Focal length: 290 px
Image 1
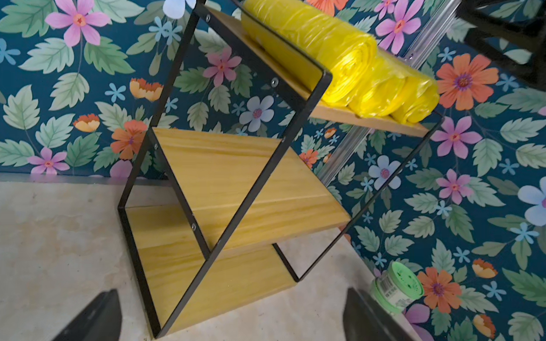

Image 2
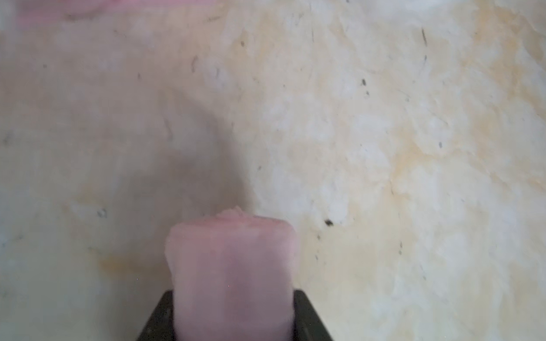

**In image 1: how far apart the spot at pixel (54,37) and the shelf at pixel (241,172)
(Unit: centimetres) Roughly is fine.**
Just about 32 centimetres.

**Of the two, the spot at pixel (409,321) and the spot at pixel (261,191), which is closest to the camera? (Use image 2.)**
The closer one is the spot at pixel (261,191).

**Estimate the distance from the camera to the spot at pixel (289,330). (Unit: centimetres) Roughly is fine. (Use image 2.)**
About 9 centimetres.

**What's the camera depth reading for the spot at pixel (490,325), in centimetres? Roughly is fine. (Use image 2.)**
19 centimetres, roughly.

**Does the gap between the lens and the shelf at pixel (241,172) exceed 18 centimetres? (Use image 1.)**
yes

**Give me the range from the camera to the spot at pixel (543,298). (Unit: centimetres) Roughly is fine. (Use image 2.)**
The spot at pixel (543,298) sits about 21 centimetres away.

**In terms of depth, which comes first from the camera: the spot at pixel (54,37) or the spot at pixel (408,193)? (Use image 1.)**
The spot at pixel (54,37) is closer.

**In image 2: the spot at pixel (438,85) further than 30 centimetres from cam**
no

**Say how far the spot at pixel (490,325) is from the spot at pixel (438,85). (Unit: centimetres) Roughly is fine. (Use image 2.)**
Best guess: 13 centimetres.

